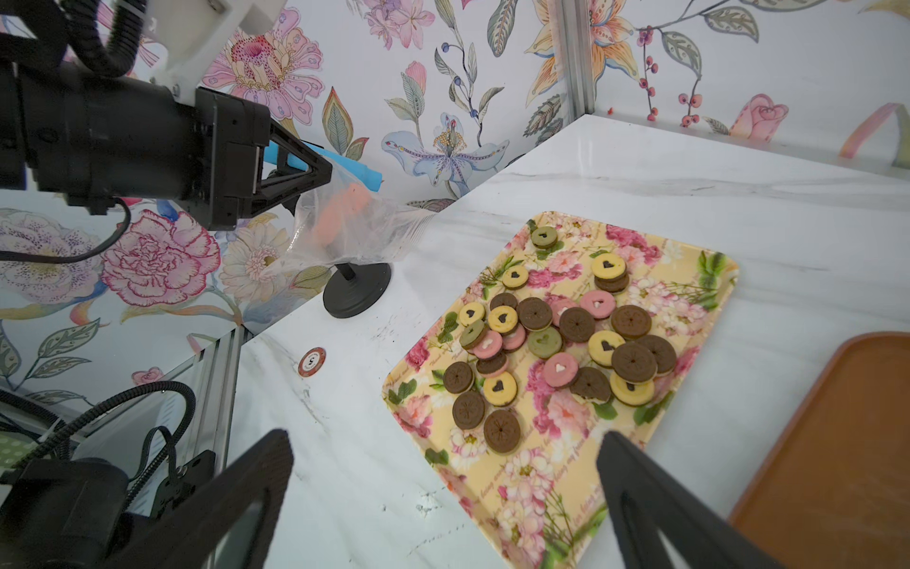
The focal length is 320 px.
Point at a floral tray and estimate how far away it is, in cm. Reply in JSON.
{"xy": [529, 494], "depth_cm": 23.4}
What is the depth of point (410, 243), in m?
0.515
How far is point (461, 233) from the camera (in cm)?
48.3
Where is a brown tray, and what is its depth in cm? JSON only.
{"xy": [823, 508], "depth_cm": 17.7}
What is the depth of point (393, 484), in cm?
27.9
